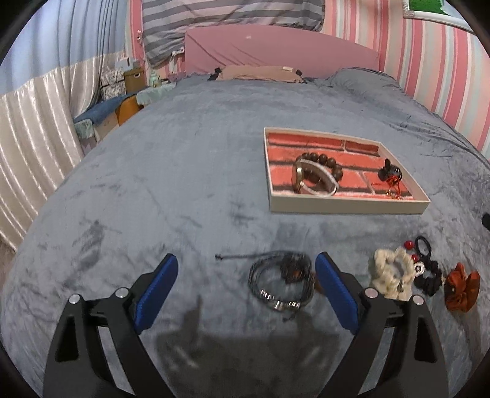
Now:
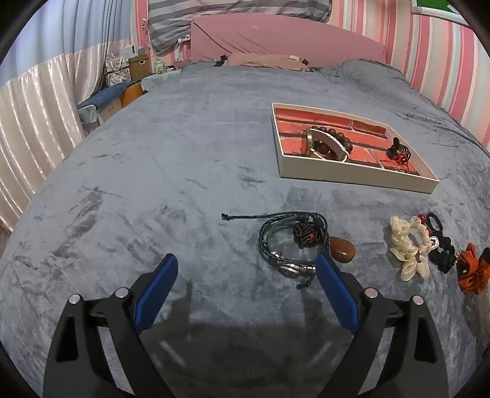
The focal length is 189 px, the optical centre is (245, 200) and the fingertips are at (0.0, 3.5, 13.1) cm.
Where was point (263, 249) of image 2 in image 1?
[253, 287]
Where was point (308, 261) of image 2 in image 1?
[292, 298]
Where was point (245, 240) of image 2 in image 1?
[237, 279]
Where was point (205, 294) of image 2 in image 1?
[202, 326]
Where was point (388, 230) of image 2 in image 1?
[373, 263]
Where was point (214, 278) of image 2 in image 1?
[210, 313]
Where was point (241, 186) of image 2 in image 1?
[233, 223]
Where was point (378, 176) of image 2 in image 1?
[366, 205]
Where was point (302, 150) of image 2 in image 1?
[293, 181]
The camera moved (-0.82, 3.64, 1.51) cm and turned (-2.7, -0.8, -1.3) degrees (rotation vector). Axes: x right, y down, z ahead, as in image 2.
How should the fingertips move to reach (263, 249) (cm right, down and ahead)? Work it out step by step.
Match in image 1: (253, 287)
Lens distortion: too large to triangulate
Depth ≈ 16.6 cm
Right of the camera = (x − centre x) × depth ÷ focal length = (263 − 245) × 16.6 ÷ 189 = 1.6 cm
Down from the camera = (y − centre y) × depth ÷ focal length = (249 − 200) × 16.6 ÷ 189 = 4.3 cm
From the fingertips = (right, down, depth) − fingertips = (1.6, 4.3, 16.6) − (0.0, 3.5, 13.1) = (1.6, 0.8, 3.5) cm
Between the fingers? no
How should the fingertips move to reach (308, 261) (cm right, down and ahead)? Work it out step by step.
Match in image 1: (292, 298)
Lens distortion: too large to triangulate
Depth ≈ 16.3 cm
Right of the camera ≈ 5.8 cm
Down from the camera ≈ 5.7 cm
From the fingertips = (right, down, depth) − fingertips = (5.8, 5.7, 16.3) − (0.0, 3.5, 13.1) = (5.8, 2.2, 3.2) cm
Between the fingers? no
